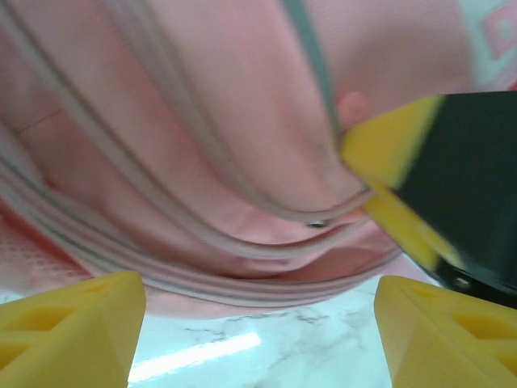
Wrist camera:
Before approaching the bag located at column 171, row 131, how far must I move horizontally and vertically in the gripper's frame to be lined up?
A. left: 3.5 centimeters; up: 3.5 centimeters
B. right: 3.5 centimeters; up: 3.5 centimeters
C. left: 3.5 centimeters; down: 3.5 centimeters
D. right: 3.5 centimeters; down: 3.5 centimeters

A

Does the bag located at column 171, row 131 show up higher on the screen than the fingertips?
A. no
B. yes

B

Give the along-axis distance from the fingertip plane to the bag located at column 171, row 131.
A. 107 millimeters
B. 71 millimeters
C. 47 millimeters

C

